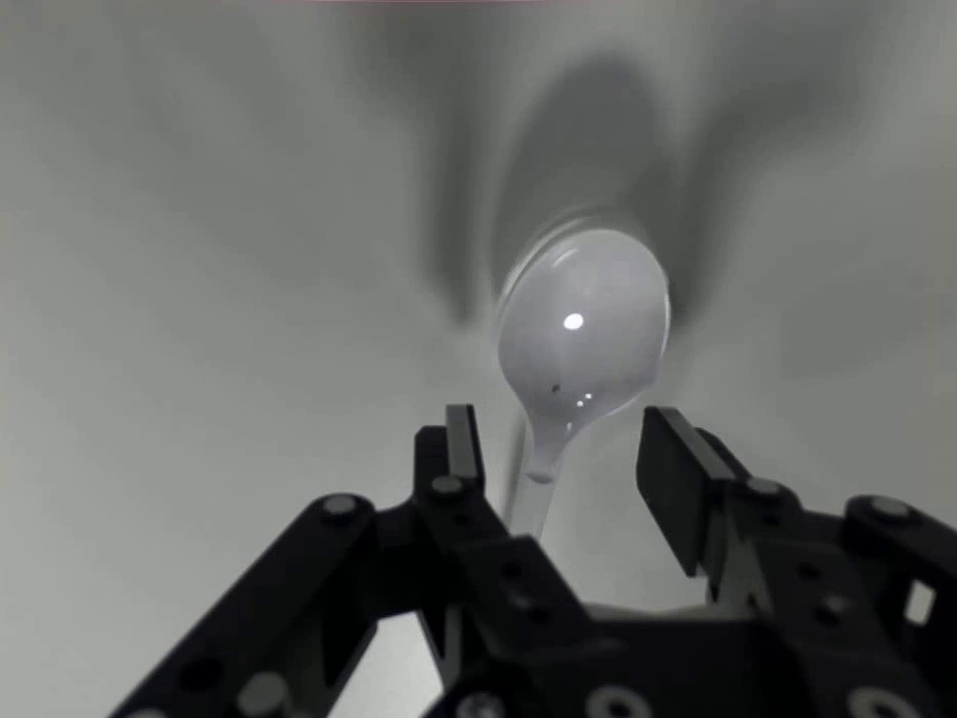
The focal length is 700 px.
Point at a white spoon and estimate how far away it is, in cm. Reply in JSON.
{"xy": [585, 294], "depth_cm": 16.4}
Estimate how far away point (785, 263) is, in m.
0.165
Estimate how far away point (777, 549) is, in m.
0.099
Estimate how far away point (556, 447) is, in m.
0.180
